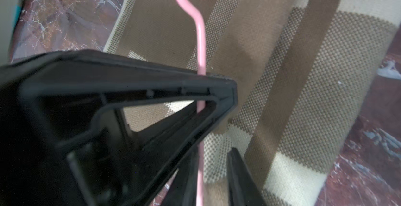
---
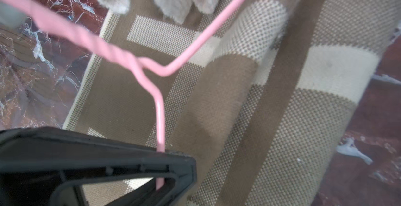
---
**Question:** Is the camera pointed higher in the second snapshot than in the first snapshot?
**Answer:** Yes

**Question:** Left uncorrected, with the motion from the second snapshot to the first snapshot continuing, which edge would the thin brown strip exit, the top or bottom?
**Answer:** Top

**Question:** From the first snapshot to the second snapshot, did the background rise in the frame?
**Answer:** No

